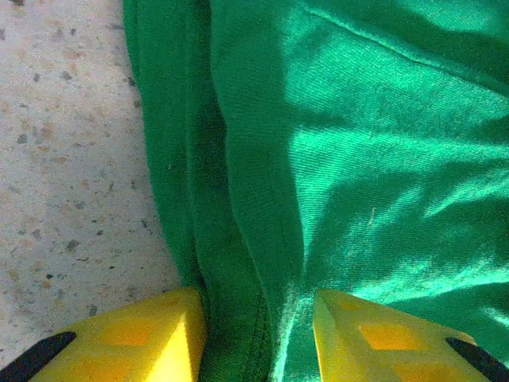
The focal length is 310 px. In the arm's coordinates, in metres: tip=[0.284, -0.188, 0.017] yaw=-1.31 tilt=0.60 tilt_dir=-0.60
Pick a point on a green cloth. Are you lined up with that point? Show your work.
Green cloth: pixel (328, 135)
Going straight down, the gripper lands at: (258, 304)
Offset right in the image ≈ 0.023 m
Offset up in the image ≈ 0.051 m
Image right, in the arm's axes = (cos(yaw), sin(yaw)) = (cos(-1.31), sin(-1.31)) = (0.258, -0.966)
Image up, in the arm's axes = (-sin(yaw), cos(yaw)) = (0.966, 0.258)
Move = offset right × image right + offset up × image up = 0.023 × (0.258, -0.966) + 0.051 × (0.966, 0.258) = (0.055, -0.009) m
New position = tip + move = (0.284, -0.188) + (0.055, -0.009) = (0.339, -0.197) m
Distance to move = √(0.055² + (-0.009)²) = 0.056 m
Lined up (within 0.02 m)? 0.056 ≥ 0.02, so no
